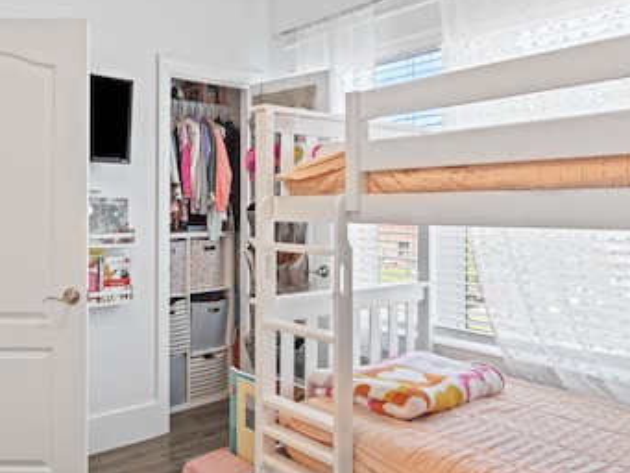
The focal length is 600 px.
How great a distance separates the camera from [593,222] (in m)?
1.50

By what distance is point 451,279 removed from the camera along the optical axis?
3145mm

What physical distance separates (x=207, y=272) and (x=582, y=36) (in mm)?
2479

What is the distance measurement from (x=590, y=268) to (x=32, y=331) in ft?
7.41

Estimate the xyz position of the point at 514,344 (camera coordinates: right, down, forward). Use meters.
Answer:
(0.83, 0.46, 2.84)

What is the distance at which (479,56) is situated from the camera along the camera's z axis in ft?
9.40

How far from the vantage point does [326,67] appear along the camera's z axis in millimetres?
3569

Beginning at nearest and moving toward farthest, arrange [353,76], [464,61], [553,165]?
[553,165]
[464,61]
[353,76]

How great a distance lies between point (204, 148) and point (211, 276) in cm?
87

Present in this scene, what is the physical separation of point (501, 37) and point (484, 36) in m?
0.08

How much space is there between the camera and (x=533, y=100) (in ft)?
8.63

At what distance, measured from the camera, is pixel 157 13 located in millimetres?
3330

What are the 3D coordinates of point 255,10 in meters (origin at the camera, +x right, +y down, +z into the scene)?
(-0.39, -1.48, 3.86)

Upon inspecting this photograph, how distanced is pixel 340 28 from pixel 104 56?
4.39ft

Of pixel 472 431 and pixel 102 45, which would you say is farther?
pixel 102 45

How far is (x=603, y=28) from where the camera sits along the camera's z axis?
2.56 meters

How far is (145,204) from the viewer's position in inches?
131

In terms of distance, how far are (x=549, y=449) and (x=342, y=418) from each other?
606 mm

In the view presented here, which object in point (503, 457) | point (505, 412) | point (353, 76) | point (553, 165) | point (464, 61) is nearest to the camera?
point (553, 165)

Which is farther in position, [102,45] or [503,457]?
[102,45]

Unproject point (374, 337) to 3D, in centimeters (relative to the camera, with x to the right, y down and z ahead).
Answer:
(26, 46, 293)

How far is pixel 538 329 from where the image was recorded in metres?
2.70

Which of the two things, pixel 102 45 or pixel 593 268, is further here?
pixel 102 45
